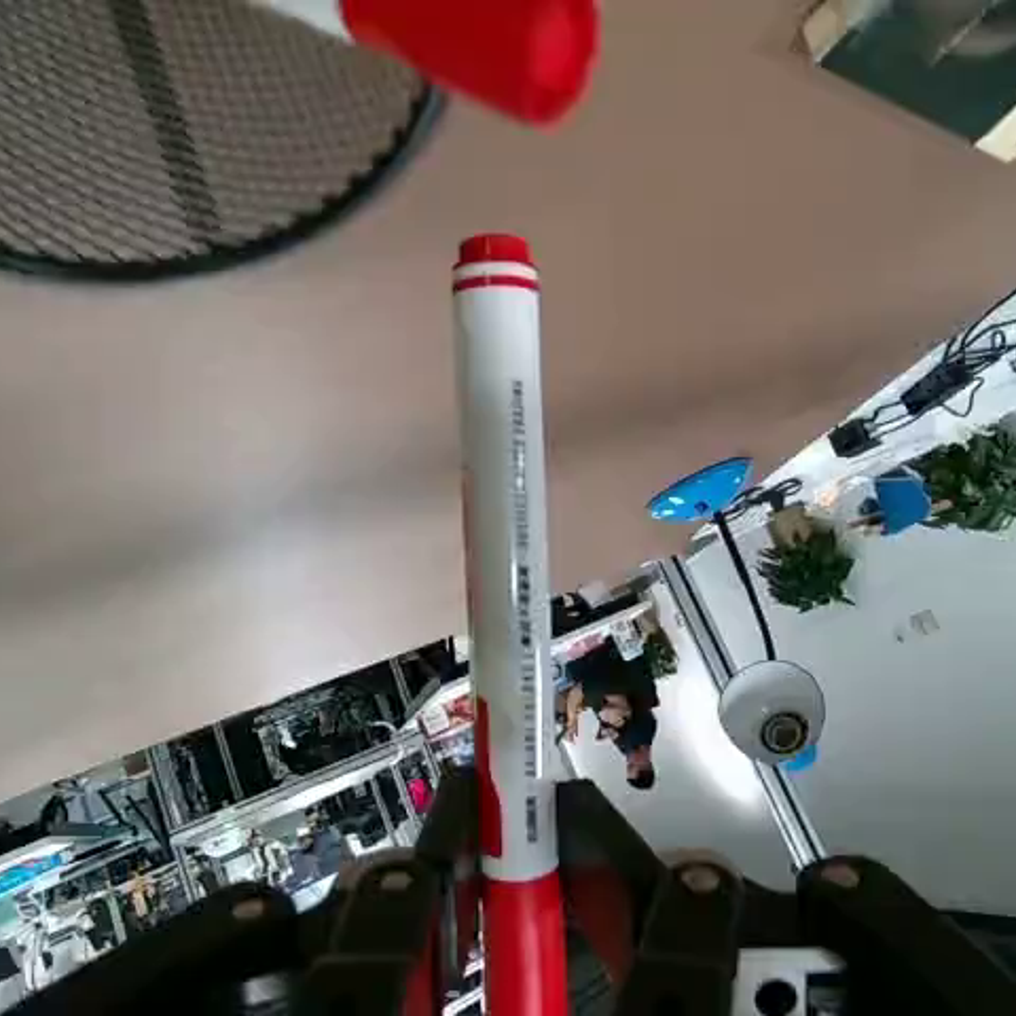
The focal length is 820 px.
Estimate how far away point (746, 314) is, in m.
0.563
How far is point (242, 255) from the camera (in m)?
0.149
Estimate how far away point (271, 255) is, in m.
0.151
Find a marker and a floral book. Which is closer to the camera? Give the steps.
Marker: pixel (494, 274), depth ~ 13.2 cm
Floral book: pixel (995, 73), depth ~ 37.0 cm
Comparison: 13.2 < 37.0
Answer: marker
